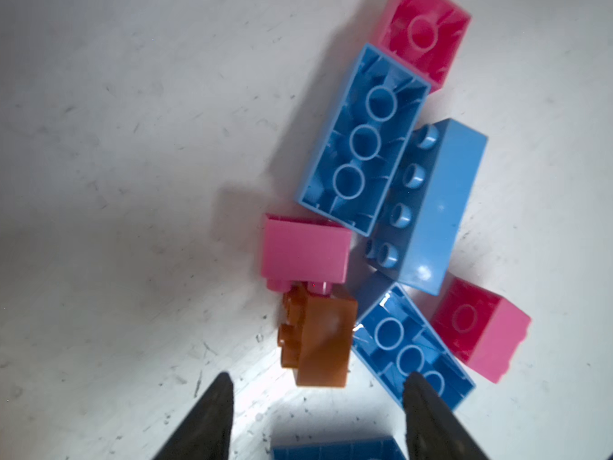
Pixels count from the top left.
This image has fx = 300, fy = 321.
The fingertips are 4.8 centimeters off the table.
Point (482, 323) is 2.8 centimeters above the table.
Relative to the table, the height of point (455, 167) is 3.1 centimeters.
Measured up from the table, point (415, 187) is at 2.6 centimeters.
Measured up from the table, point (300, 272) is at 3.1 centimeters.
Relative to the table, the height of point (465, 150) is 3.1 centimeters.
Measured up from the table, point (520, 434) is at 0.0 centimeters.
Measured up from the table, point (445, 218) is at 3.1 centimeters.
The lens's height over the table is 13.7 centimeters.
